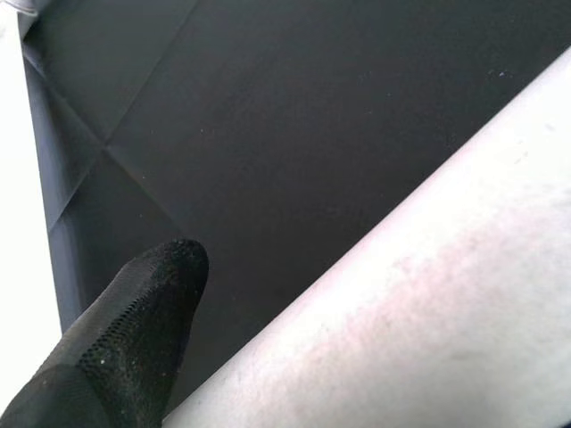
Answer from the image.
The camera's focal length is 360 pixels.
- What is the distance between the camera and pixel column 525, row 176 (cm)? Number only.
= 6
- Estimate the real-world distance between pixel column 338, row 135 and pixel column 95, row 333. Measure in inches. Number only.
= 6
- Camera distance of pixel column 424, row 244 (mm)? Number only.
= 68
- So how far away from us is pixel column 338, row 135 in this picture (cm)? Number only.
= 19
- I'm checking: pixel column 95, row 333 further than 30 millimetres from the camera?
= Yep
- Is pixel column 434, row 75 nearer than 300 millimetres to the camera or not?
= Yep
